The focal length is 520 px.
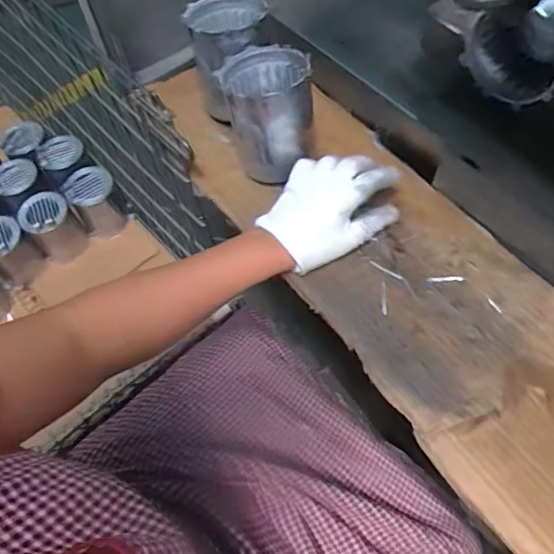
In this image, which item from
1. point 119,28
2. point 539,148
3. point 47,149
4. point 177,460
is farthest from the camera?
point 47,149

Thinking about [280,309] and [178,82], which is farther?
[280,309]

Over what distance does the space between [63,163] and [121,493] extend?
81.1cm

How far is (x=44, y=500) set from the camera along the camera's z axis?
302 mm

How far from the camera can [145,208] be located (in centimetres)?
96.8

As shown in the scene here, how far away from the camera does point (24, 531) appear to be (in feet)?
0.918

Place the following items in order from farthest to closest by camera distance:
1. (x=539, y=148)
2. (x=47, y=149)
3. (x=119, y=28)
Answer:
1. (x=47, y=149)
2. (x=119, y=28)
3. (x=539, y=148)

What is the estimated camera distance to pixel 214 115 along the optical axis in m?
0.651

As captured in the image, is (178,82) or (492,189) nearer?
(492,189)

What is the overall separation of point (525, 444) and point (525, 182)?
0.806ft

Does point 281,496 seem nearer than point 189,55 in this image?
Yes

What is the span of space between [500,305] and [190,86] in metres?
0.467

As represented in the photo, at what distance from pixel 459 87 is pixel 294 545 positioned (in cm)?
49.9

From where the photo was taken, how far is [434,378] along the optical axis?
484 mm

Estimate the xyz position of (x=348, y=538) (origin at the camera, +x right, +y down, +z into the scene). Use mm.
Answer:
(76, 281, 562)

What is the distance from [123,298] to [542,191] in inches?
15.95

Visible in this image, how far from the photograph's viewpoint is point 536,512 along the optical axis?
0.426m

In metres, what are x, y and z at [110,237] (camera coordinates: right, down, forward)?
(-0.330, -0.078, 1.037)

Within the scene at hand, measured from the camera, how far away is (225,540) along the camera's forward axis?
489 mm

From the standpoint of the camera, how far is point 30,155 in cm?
100.3

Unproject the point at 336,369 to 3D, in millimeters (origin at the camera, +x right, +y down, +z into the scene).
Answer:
(133, 208, 1174)

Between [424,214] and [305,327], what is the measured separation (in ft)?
2.048

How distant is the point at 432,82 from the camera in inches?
22.29
